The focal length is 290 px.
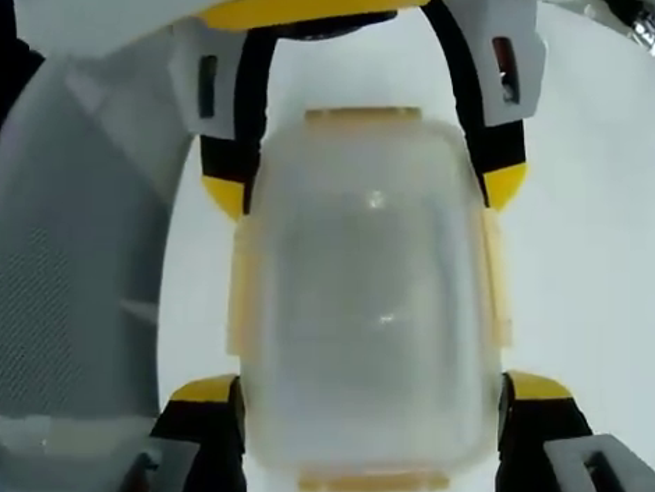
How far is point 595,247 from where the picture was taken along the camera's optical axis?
169mm

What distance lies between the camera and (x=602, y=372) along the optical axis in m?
0.138

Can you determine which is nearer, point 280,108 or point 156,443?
point 156,443

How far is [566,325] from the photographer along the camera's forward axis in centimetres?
15.8

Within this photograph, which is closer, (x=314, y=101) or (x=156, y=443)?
(x=156, y=443)

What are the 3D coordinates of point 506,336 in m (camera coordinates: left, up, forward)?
(-0.117, -0.062, 0.164)

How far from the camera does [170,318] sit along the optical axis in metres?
0.203

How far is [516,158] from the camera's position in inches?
3.61

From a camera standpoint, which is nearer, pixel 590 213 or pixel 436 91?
pixel 590 213

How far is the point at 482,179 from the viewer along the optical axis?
3.98 inches

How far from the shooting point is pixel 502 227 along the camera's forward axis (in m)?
0.189

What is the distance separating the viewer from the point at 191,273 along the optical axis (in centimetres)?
21.1

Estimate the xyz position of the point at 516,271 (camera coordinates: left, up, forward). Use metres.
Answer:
(-0.132, -0.019, 0.177)

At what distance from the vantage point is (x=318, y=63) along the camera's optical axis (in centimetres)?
26.4

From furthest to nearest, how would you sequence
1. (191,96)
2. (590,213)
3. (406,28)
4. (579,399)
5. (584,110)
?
(406,28) > (584,110) > (590,213) > (579,399) > (191,96)

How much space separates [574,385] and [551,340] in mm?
46

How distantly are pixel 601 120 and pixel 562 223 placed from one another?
0.591ft

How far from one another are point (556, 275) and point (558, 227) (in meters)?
0.040

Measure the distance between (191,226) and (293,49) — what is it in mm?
222

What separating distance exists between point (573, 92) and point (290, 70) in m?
0.329

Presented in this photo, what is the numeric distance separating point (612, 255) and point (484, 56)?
23.2cm

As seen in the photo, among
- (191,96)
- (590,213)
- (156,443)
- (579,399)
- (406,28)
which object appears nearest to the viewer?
(156,443)

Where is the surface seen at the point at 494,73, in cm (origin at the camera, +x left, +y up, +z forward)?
(-4.8, 5.2, 6.6)
